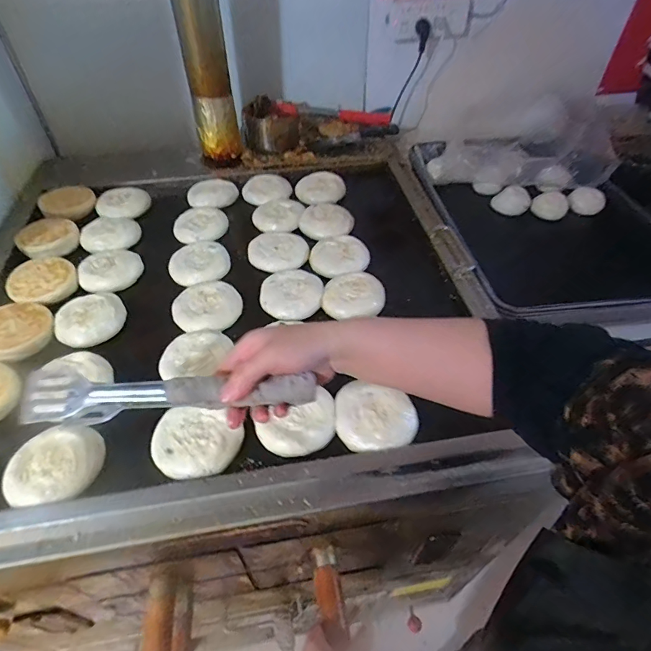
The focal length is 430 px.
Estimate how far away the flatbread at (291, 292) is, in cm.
68.2
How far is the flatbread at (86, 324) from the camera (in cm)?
64.2
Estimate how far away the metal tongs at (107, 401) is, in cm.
39.1
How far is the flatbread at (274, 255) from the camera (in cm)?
75.4
